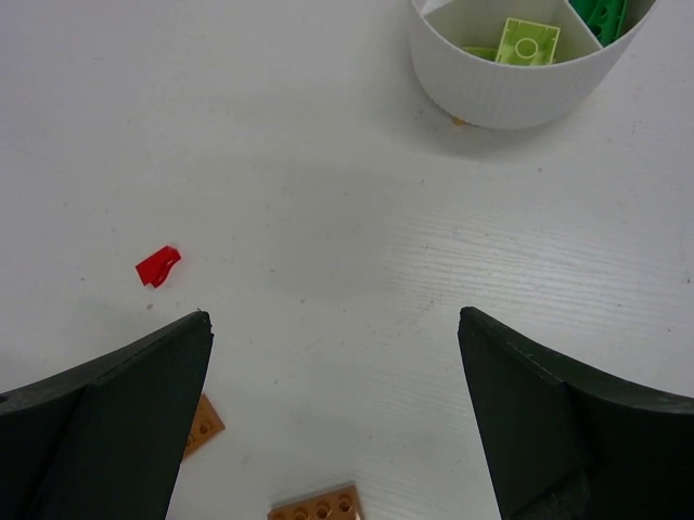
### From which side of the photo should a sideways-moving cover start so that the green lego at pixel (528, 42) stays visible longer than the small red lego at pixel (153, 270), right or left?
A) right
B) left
B) left

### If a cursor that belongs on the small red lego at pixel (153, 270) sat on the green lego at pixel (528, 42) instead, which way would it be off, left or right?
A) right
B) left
A) right

